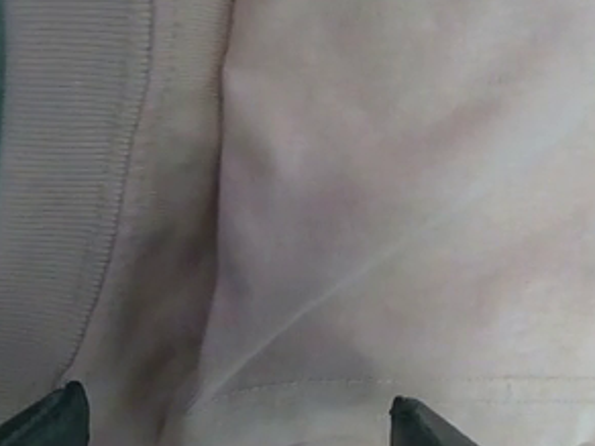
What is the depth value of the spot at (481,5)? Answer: 6.0 in
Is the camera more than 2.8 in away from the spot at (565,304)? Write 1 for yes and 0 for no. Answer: 1
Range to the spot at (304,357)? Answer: 6.2 in
